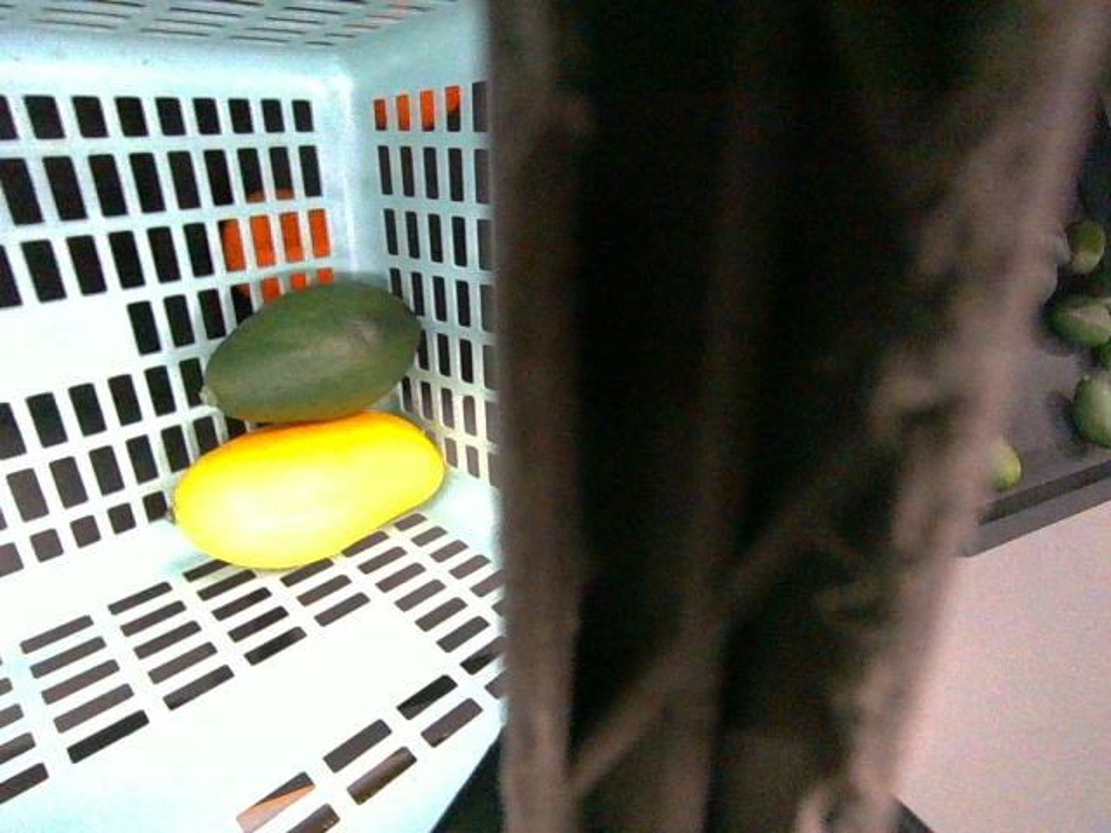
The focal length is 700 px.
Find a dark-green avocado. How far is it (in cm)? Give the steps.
Pixel: (311, 353)
Endpoints: (205, 369), (423, 336)
Size in the image = √((423 − 205)² + (369 − 336)²) = 220 px
Actual size ≈ 8.8 cm
Depth = focal length × actual size ÷ size in the image = 700 × 8.8 ÷ 220 = 28.0 cm
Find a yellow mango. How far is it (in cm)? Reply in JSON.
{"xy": [304, 490], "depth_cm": 27.8}
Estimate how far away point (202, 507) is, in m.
0.267
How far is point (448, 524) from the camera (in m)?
0.324
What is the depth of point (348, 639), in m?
0.266
